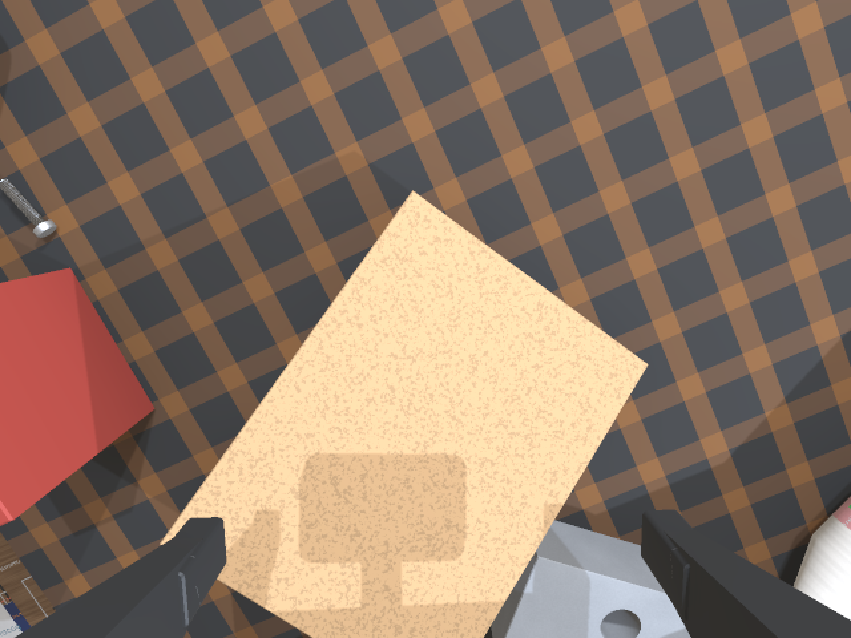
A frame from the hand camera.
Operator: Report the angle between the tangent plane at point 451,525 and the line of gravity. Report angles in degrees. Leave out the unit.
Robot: 70
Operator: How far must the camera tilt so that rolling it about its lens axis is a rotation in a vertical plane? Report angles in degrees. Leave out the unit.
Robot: 77
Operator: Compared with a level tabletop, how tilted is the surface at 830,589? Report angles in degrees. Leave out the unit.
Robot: 58
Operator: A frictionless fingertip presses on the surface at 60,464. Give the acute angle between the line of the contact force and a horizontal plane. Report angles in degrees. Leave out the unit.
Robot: 0
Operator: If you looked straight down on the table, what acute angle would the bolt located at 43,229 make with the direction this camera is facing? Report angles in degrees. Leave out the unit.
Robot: 42
